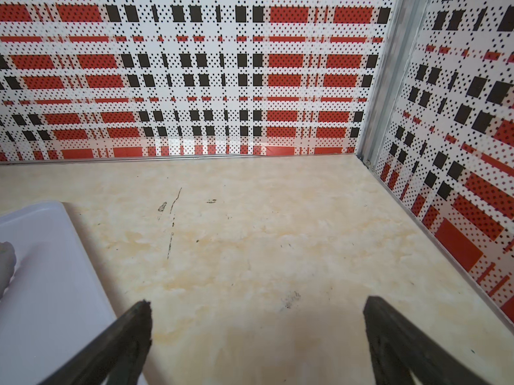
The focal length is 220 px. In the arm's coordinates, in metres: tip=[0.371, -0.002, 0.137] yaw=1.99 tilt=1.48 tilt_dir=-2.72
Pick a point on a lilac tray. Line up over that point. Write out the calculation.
Lilac tray: at (41, 278)
Where the gripper would land: below the picture
Offset right in the picture ≈ -0.240 m
Offset up in the picture ≈ 0.109 m
Picture right, in the arm's axes = (cos(yaw), sin(yaw)) = (cos(1.99), sin(1.99)) = (-0.407, 0.913)
Picture up, in the arm's axes = (-sin(yaw), cos(yaw)) = (-0.913, -0.407)
Move = offset right × picture right + offset up × picture up = -0.240 × (-0.407, 0.913) + 0.109 × (-0.913, -0.407) = (-0.002, -0.263) m
Goal = tip + move = (0.371, -0.002) + (-0.002, -0.263) = (0.369, -0.265) m
Length of the move = √((-0.002)² + (-0.263)²) = 0.263 m
Lined up already (within 0.02 m)? 0.263 ≥ 0.02, so no
